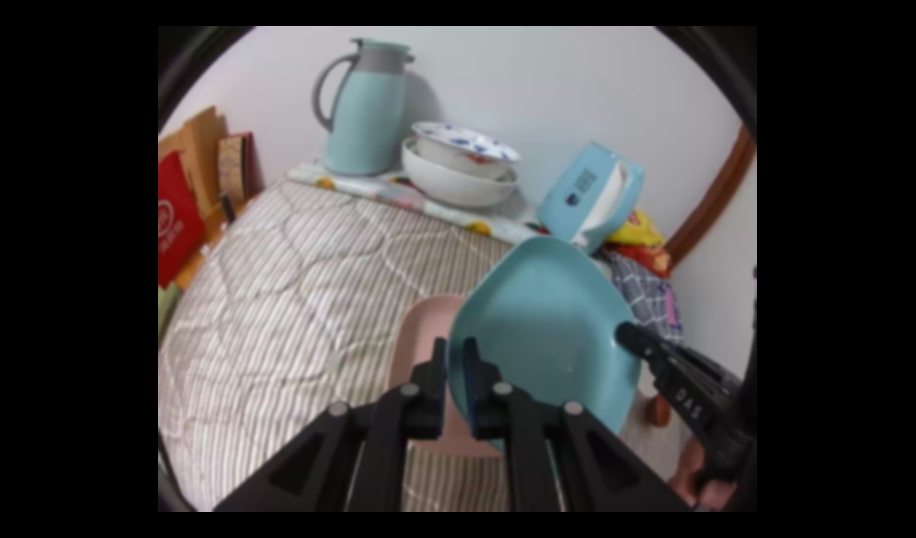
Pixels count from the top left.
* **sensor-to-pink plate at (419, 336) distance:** 201 mm
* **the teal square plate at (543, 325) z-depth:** 152 mm
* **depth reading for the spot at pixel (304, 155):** 406 mm
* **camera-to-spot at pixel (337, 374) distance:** 171 mm
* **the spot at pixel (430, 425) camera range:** 65 mm
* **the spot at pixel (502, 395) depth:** 74 mm
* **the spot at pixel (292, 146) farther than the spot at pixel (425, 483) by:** 248 mm
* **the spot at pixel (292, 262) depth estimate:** 216 mm
